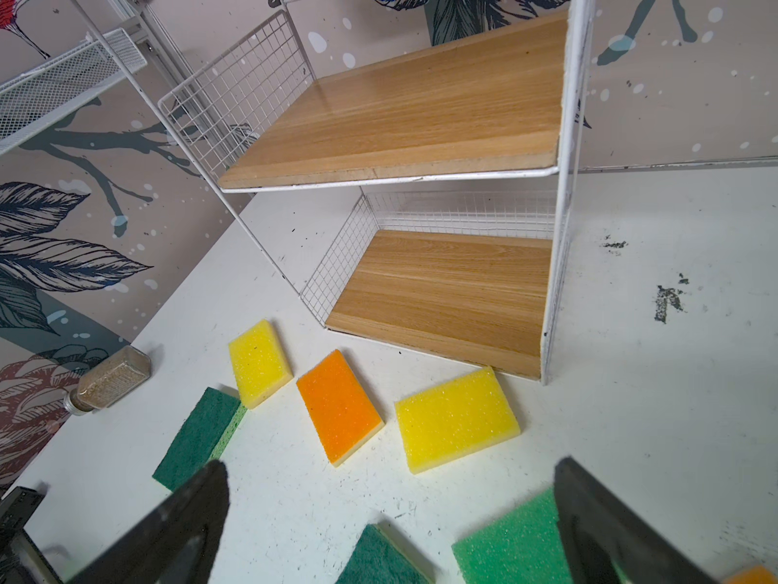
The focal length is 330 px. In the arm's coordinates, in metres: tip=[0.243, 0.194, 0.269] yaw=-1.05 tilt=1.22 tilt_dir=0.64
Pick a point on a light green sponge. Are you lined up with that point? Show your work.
Light green sponge: pixel (507, 549)
Spot straight below the gripper: (477, 558)
Gap right in the image ~ 0.026 m
Gap up in the image ~ 0.005 m
Image right, in the arm's axes = (cos(yaw), sin(yaw)) = (cos(-1.05), sin(-1.05)) = (0.498, -0.867)
Image up, in the arm's axes = (-sin(yaw), cos(yaw)) = (0.867, 0.498)
Move = gap right * image right + gap up * image up = 0.026 * (0.498, -0.867) + 0.005 * (0.867, 0.498) = (0.017, -0.020) m
New position = tip + move = (0.243, 0.194) + (0.017, -0.020) = (0.260, 0.174) m
Distance to move = sqrt(0.017**2 + (-0.020)**2) = 0.026 m
Lined up (within 0.02 m)? 0.026 >= 0.02, so no
